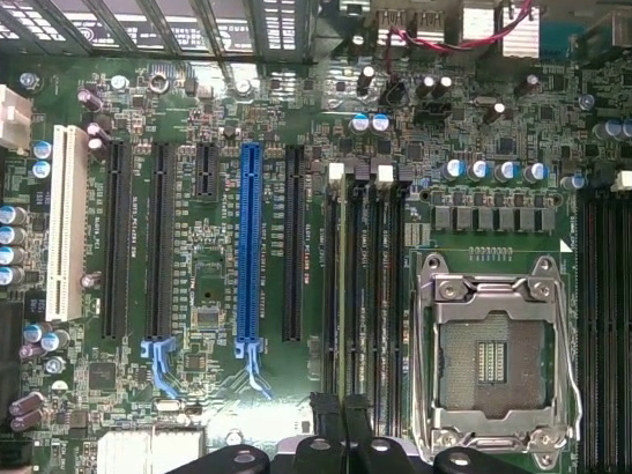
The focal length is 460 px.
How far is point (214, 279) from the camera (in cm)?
21.5
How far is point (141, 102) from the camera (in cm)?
21.6
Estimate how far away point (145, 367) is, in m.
0.211
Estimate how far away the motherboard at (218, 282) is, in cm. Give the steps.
Physical size ≈ 27.4 cm
Opposite edges: (9, 284), (588, 281)
Size in pixels = √((588 - 9)² + (284 - 281)²) = 579 px
Distance from the camera = focal length × physical size / size in pixels = 460 × 27.4 / 579 = 21.8 cm
